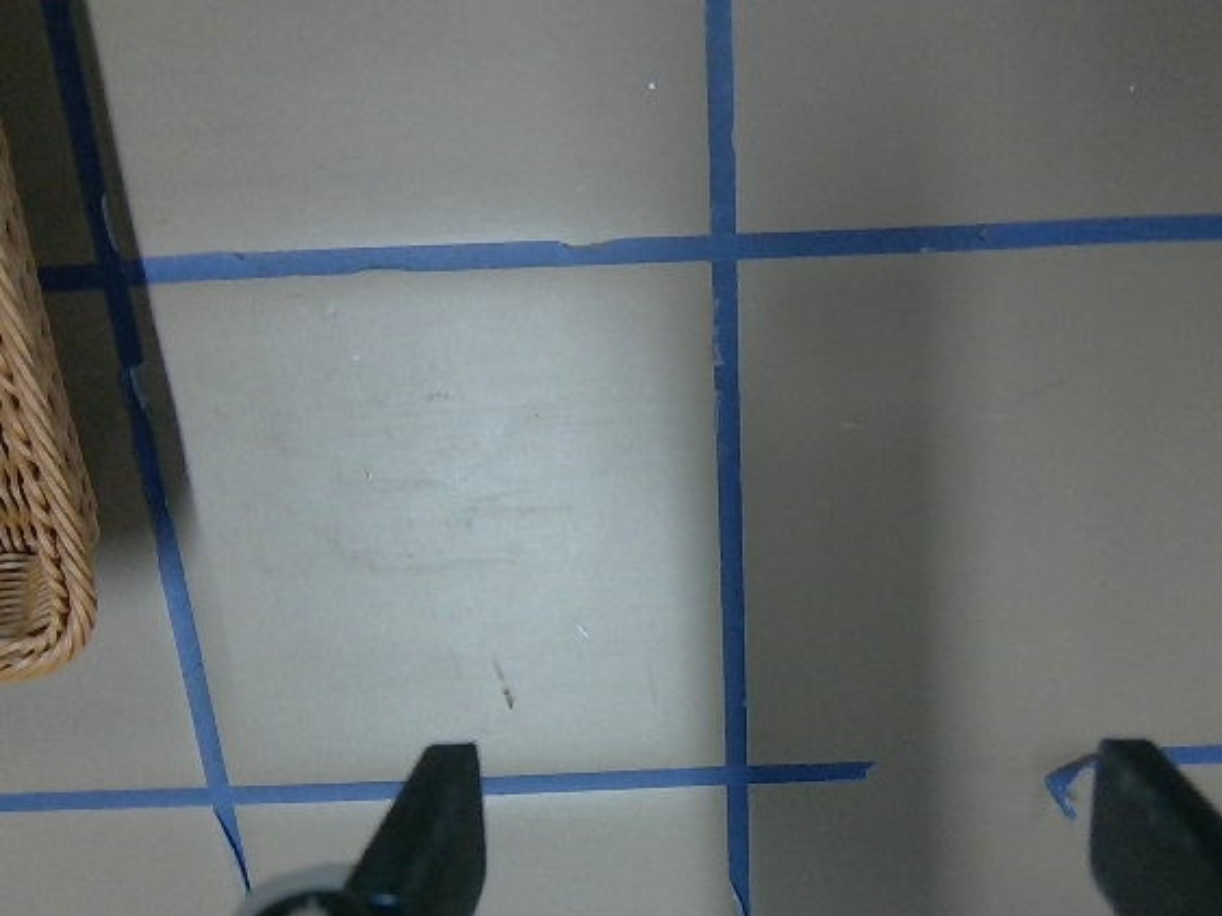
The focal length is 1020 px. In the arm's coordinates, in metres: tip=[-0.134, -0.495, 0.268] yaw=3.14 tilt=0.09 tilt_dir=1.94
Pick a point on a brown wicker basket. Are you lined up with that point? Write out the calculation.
Brown wicker basket: pixel (46, 487)
Spot straight below the gripper: (731, 422)
Error right in the image ≈ -0.245 m
Error up in the image ≈ -0.004 m
Image right, in the arm's axes = (cos(yaw), sin(yaw)) = (cos(3.14), sin(3.14)) = (-1.000, 0.002)
Image up, in the arm's axes = (-sin(yaw), cos(yaw)) = (-0.002, -1.000)
Move = error right × image right + error up × image up = -0.245 × (-1.000, 0.002) + (-0.004) × (-0.002, -1.000) = (0.245, 0.004) m
Goal = tip + move = (-0.134, -0.495) + (0.245, 0.004) = (0.111, -0.491) m
Length of the move = √(0.245² + 0.004²) = 0.245 m
Lined up (within 0.02 m)? 0.245 ≥ 0.02, so no
